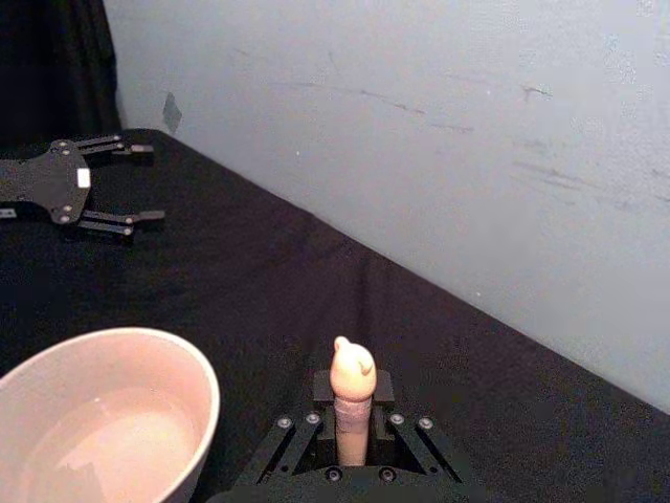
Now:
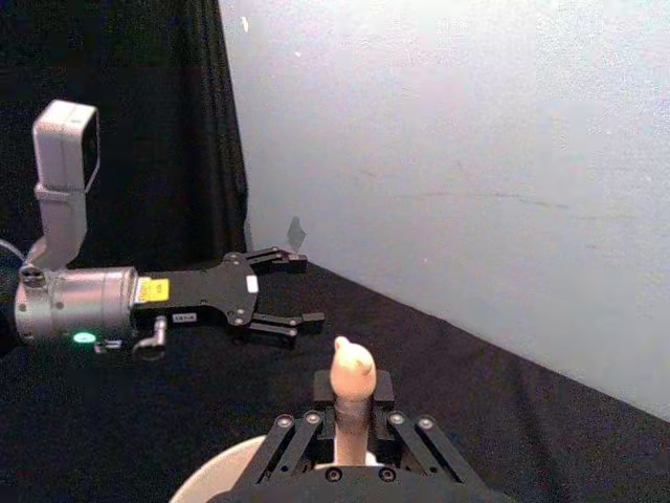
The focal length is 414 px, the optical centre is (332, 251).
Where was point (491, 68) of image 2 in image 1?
out of view
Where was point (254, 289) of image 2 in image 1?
[86, 184]
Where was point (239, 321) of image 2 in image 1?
[65, 219]
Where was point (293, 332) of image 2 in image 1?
[129, 231]
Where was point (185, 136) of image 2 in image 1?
out of view
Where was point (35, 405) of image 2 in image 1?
out of view
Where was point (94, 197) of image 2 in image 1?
out of view
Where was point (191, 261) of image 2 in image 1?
[51, 136]
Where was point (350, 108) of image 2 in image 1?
out of view
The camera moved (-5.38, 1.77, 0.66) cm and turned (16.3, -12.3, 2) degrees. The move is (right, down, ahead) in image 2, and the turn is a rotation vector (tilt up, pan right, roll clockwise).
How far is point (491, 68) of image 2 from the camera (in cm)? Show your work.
Same point in image 1: out of view, so can't triangulate
Estimated depth ~ 42.9 cm
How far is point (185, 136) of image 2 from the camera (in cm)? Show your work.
Same point in image 1: out of view, so can't triangulate
Estimated depth ~ 89.9 cm
